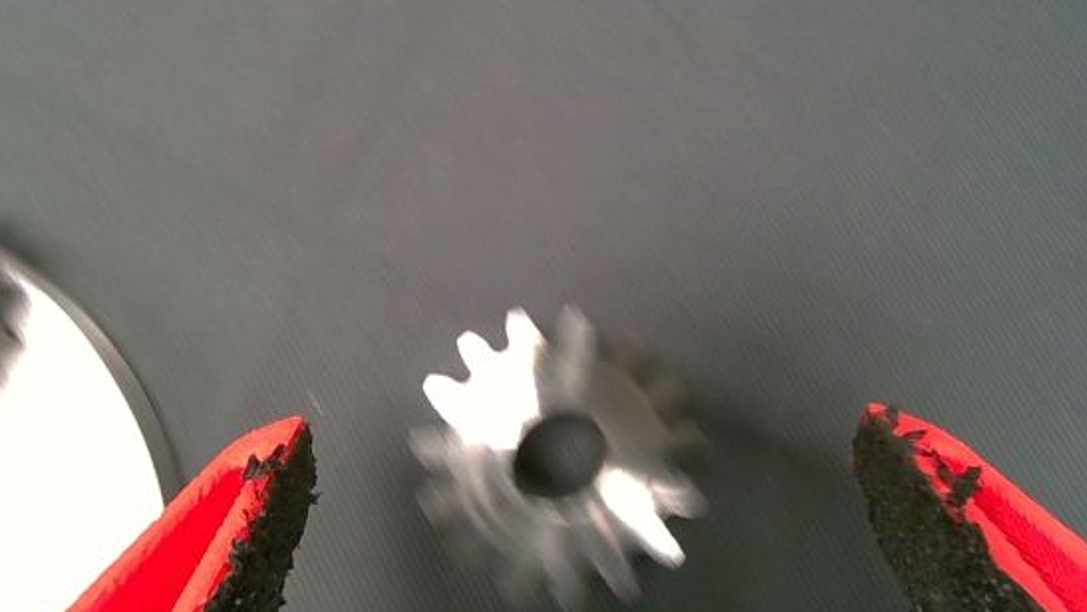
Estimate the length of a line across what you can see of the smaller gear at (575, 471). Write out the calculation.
True size: about 5.0 cm
Opposite edges: (463, 358), (669, 565)
Apparent size = sqrt((669 - 463)^2 + (565 - 358)^2) = 292 px
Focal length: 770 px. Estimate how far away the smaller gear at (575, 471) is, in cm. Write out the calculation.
Distance = focal length * true size / apparent size = 770 * 5.0 / 292 = 13.2 cm
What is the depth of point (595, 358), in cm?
13.3
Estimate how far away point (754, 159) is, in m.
0.138
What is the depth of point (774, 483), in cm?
13.2
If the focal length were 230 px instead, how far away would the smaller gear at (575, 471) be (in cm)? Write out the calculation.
Distance = focal length * true size / apparent size = 230 * 5.0 / 292 = 3.9 cm
